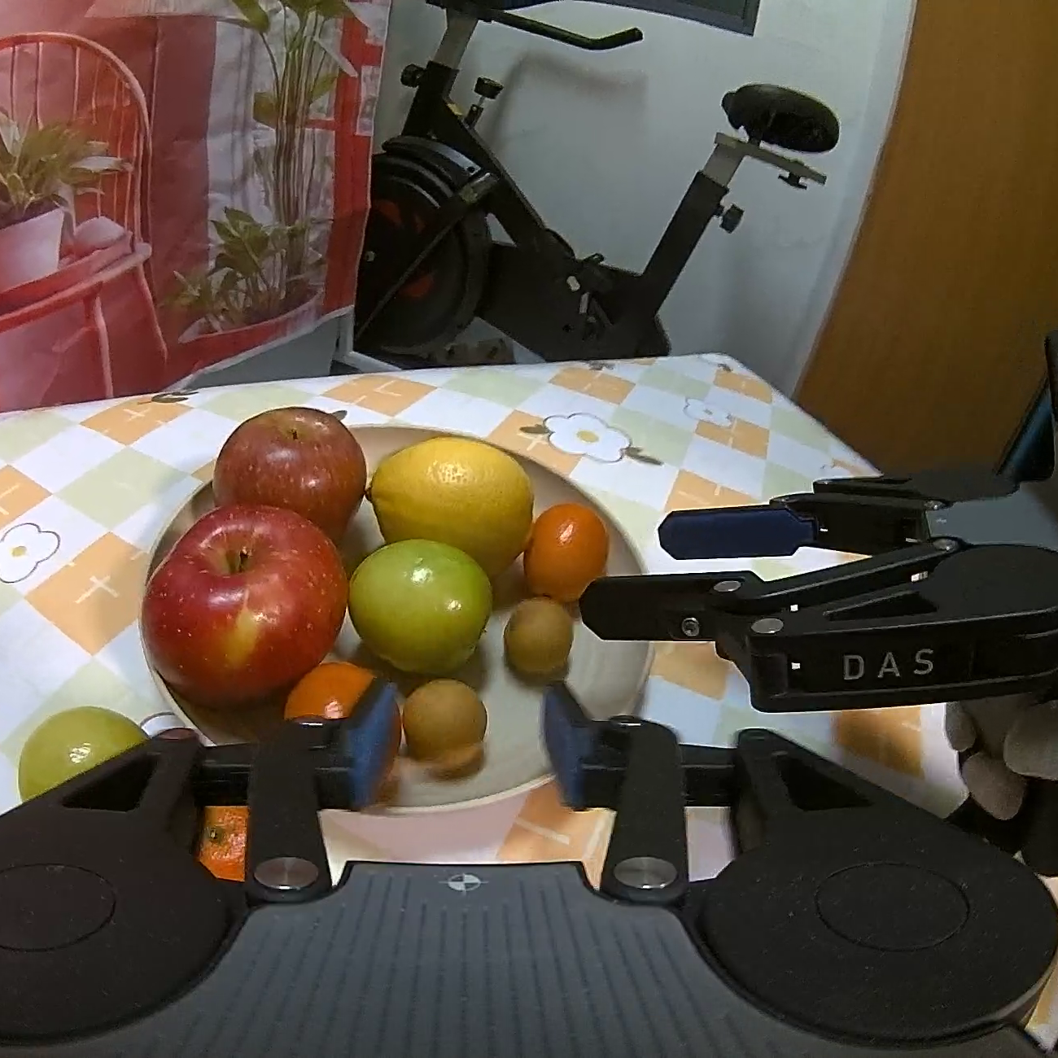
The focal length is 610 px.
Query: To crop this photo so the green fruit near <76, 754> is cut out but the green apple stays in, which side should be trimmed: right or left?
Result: left
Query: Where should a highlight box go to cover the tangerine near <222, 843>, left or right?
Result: left
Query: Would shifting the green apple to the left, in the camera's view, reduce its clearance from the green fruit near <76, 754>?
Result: yes
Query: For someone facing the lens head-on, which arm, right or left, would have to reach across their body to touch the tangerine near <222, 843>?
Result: left
